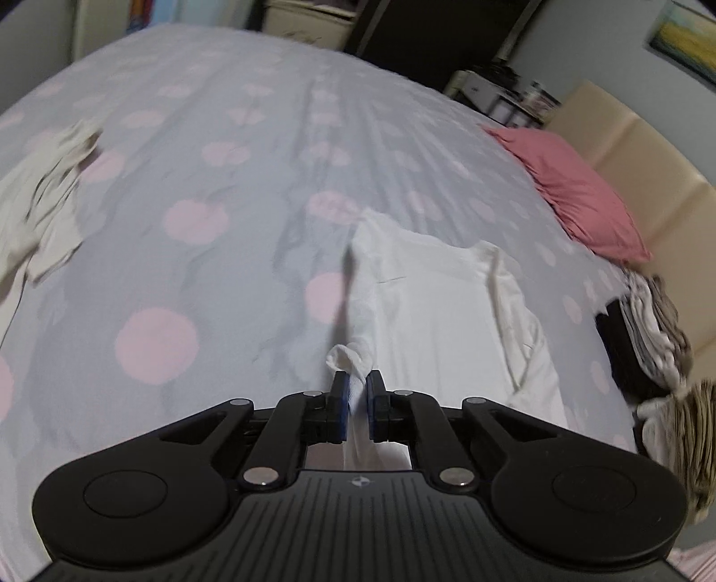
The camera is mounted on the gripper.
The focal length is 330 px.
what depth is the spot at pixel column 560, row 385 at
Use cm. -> Around 41.4cm.
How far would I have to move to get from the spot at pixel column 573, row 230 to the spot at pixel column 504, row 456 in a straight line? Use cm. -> That's roughly 99.2cm.
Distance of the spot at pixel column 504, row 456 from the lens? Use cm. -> It's about 6.2cm away.
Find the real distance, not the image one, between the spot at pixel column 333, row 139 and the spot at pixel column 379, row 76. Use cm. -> ~69.8cm
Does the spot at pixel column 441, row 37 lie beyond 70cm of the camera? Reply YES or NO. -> YES
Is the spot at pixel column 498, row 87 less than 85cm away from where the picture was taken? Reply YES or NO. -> NO
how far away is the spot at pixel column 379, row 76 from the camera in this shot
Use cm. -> Somewhere near 101.2cm.
